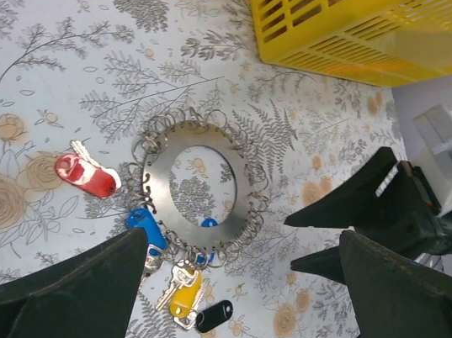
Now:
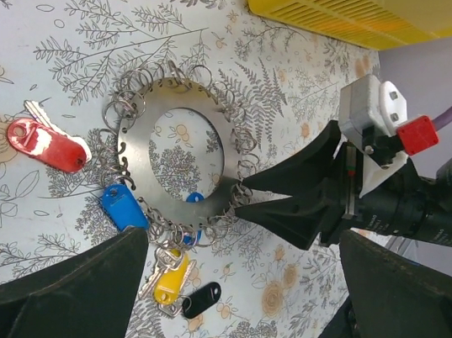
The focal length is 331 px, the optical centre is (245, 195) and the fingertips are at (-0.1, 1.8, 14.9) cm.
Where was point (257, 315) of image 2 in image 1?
[269, 336]
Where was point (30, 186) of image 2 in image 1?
[71, 208]
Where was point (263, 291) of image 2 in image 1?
[274, 312]
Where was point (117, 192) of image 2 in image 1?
[140, 215]
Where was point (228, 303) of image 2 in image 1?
[240, 321]
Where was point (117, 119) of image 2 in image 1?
[144, 154]
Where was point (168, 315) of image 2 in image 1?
[183, 328]
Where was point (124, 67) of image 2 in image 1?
[150, 112]
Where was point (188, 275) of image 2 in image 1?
[202, 292]
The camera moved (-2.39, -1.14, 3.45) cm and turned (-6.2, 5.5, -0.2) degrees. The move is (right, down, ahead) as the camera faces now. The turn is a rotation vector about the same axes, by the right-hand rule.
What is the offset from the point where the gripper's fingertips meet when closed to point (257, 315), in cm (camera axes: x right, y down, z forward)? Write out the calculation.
Match in image 1: (269, 336)
Lens distortion: small
Without the rotation = (269, 336) rotated by (6.2, -5.5, 0.2) degrees = (236, 295)
Shift in x = 236 - 257 = -21 px
Pixels from centre = 236 - 245 = -9 px
Depth = (focal length * move right - pixels from centre * move ahead) / shift = (331 * (-2.39) - (-9) * 3.45) / (-21) = (-791.09 - (-31.05)) / (-21) = -760.04 / (-21) = 36.2 cm
Right of the camera = (x - centre x) * depth / focal length = (257 - 245) * 36.2 / 331 = 1.3 cm
Down from the camera = (y - centre y) * depth / focal length = (315 - 195) * 36.2 / 331 = 13.1 cm
Offset = (right, down, depth) - fingertips = (1.3, 13.1, 36.2) - (-0.1, 1.8, 14.9) = (1.4, 11.3, 21.3) cm
If I closed now, would that point be between the fingertips? no
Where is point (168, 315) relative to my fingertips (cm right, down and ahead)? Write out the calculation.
Match in image 1: (183, 328)
Lens distortion: small
Without the rotation = (183, 328) rotated by (6.2, -5.5, 0.2) degrees = (152, 290)
Shift in y = 290 - 315 = -25 px
Pixels from centre = 290 - 195 = 95 px
Depth = (focal length * move down - pixels from centre * move ahead) / shift = (331 * (-1.14) - 95 * 3.45) / (-25) = (-377.34 - 327.75) / (-25) = -705.09 / (-25) = 28.2 cm
Right of the camera = (x - centre x) * depth / focal length = (168 - 245) * 28.2 / 331 = -6.6 cm
Down from the camera = (y - centre y) * depth / focal length = (315 - 195) * 28.2 / 331 = 10.2 cm
Offset = (right, down, depth) - fingertips = (-6.6, 10.2, 28.2) - (-0.1, 1.8, 14.9) = (-6.5, 8.4, 13.3) cm
If I closed now, would that point be between the fingertips? no
